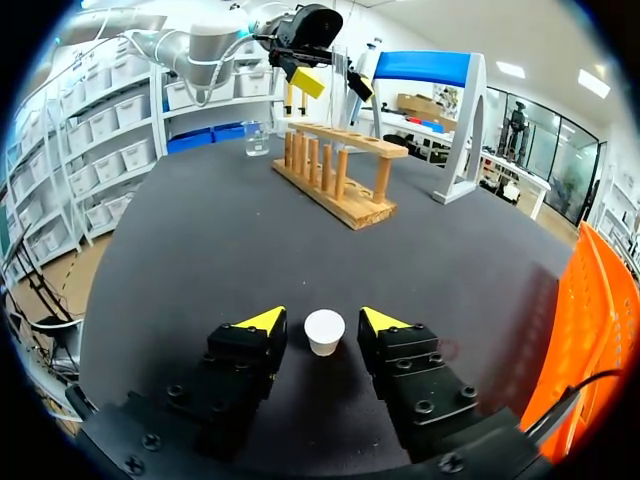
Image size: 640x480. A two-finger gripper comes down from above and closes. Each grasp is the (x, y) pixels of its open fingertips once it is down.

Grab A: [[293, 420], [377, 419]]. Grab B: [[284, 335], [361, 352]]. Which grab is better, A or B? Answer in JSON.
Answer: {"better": "B", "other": "misses"}

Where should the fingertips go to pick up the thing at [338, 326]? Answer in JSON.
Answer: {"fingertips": [[287, 337], [358, 342]]}

